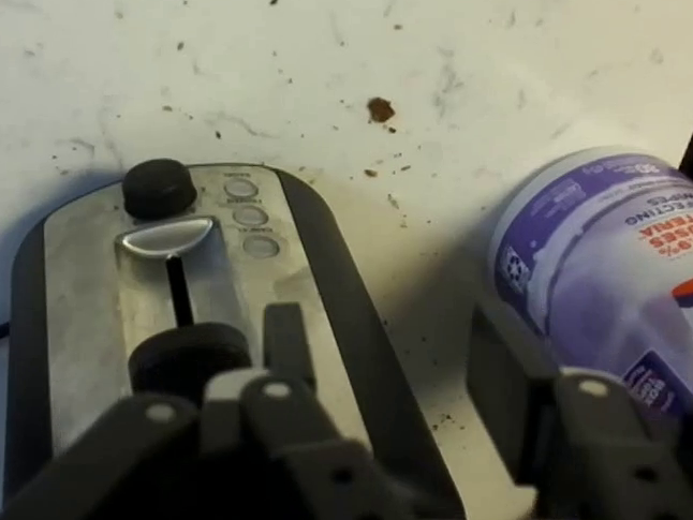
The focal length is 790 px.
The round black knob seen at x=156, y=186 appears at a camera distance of 30.4 cm.
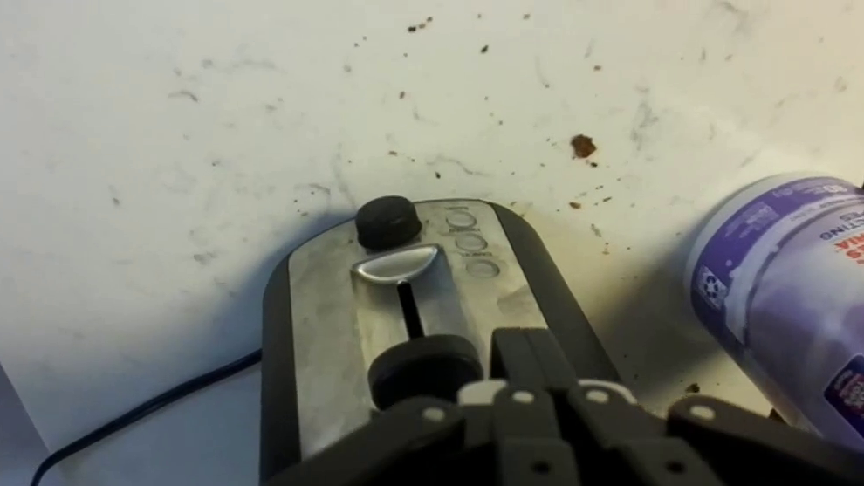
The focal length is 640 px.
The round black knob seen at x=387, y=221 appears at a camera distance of 27.7 cm.
